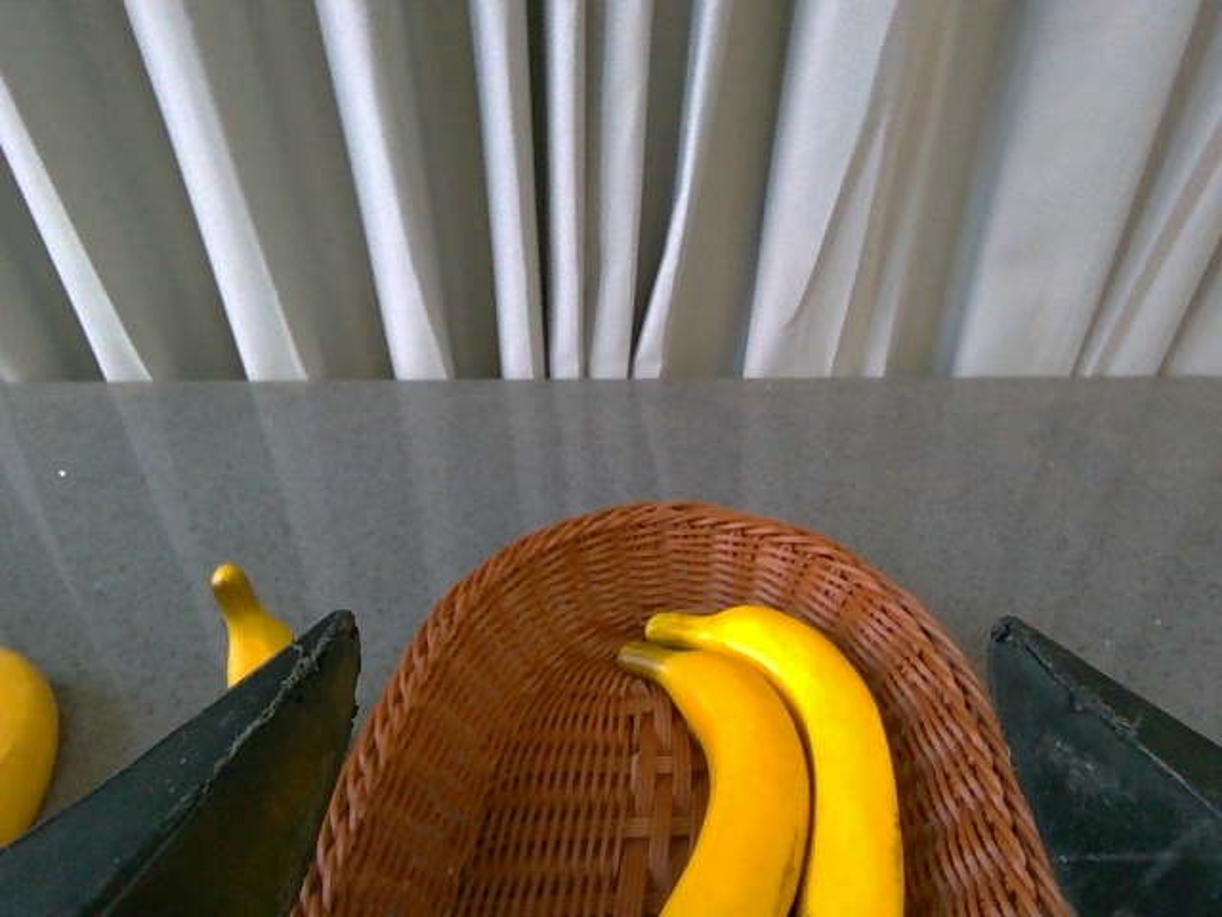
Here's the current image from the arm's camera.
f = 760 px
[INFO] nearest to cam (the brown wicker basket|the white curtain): brown wicker basket
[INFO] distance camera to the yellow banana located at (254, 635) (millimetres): 328
